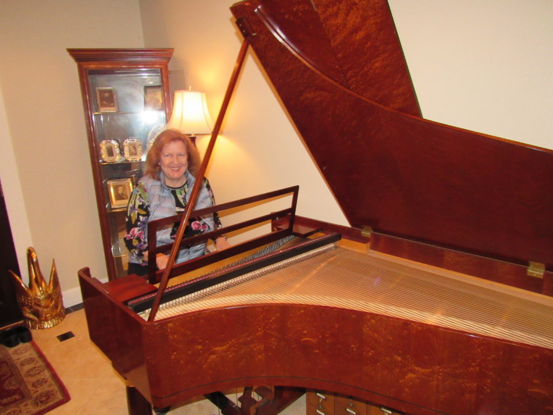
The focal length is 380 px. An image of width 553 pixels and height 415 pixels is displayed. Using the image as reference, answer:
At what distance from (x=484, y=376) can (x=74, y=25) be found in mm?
3273

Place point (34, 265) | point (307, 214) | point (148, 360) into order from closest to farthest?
1. point (148, 360)
2. point (307, 214)
3. point (34, 265)

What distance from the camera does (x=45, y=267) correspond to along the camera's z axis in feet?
9.59

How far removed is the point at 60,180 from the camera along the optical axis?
290 centimetres

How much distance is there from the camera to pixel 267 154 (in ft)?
7.88

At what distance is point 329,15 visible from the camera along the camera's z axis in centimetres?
104

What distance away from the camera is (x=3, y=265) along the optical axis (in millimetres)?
2762

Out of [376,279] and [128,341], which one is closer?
[128,341]

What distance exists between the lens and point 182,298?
131cm

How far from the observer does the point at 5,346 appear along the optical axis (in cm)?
256

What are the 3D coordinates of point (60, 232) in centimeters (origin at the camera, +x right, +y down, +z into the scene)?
(-169, 20, 297)

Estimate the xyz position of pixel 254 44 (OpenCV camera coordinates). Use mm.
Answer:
(-65, -481, 1119)

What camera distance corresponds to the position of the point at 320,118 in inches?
50.3

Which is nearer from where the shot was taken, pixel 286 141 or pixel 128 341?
pixel 128 341

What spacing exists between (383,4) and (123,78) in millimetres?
2364

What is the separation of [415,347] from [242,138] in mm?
1787

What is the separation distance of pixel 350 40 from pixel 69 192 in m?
2.63

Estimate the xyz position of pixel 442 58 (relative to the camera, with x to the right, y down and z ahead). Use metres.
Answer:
(0.69, -0.62, 1.57)

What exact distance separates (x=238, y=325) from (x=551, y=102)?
52.6 inches

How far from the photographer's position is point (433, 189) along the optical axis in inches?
49.6

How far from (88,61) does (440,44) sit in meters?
2.31

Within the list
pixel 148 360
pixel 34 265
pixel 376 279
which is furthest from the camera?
pixel 34 265

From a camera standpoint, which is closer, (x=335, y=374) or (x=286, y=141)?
(x=335, y=374)
